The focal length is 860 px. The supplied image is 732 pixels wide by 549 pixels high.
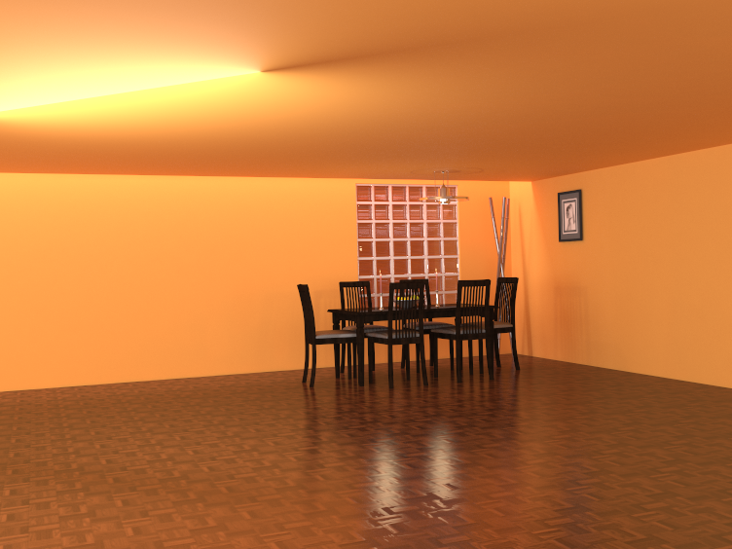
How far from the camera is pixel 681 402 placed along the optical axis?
5449 millimetres

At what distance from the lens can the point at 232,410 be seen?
5.77 meters

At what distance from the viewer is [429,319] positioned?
25.7ft

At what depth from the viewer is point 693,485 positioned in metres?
3.45

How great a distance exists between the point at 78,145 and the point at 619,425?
362 cm

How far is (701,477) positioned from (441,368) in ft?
13.7

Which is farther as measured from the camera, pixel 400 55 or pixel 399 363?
pixel 399 363

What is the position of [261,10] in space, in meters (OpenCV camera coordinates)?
(-0.32, -0.80, 2.65)

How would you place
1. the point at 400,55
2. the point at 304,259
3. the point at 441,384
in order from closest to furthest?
the point at 400,55 → the point at 441,384 → the point at 304,259

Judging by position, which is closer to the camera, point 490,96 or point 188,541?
point 188,541

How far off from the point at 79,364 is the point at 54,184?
1501 millimetres

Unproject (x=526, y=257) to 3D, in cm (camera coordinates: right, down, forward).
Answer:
(159, -17, 849)

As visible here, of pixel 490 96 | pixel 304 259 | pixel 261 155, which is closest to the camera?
pixel 490 96

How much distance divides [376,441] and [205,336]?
345cm

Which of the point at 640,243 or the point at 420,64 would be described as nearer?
the point at 420,64

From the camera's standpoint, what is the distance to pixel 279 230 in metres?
7.91

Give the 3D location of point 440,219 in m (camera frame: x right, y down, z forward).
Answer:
(0.74, -0.54, 8.50)

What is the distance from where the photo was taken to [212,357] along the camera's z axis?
770 cm

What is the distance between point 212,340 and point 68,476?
3673mm

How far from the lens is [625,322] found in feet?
23.2

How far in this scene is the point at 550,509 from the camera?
3.19 m

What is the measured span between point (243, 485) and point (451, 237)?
5142 mm

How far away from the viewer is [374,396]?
6150mm
